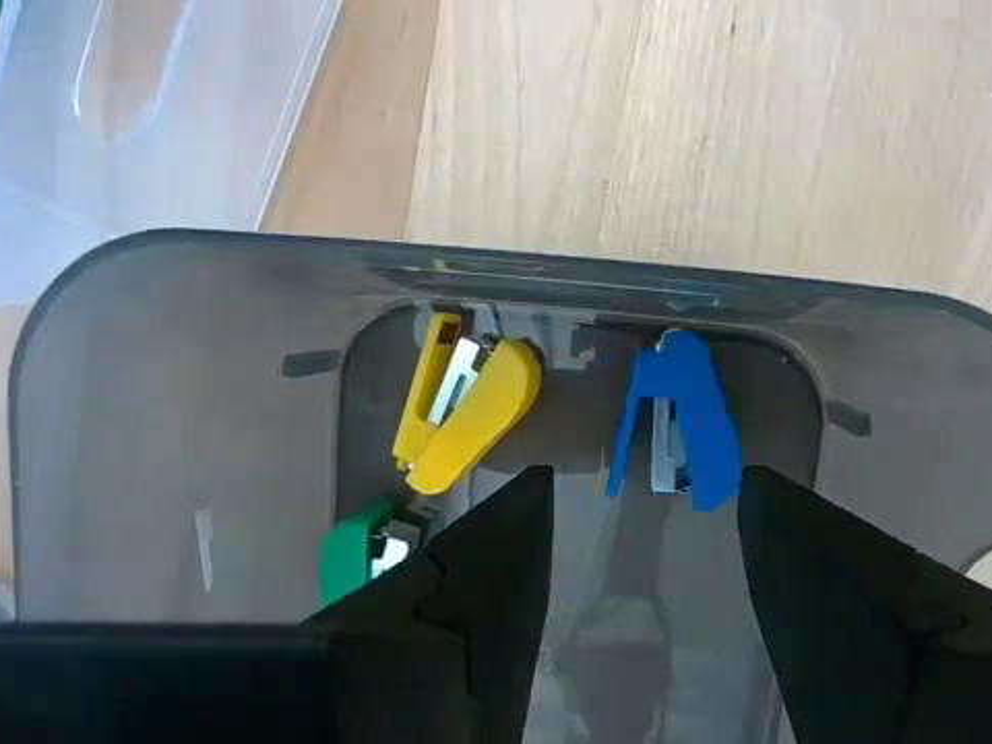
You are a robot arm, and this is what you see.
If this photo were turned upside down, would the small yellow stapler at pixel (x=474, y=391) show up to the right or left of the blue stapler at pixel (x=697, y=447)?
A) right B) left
A) right
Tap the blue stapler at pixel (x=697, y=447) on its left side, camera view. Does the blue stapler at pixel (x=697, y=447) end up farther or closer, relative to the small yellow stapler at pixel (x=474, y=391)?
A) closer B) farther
B) farther
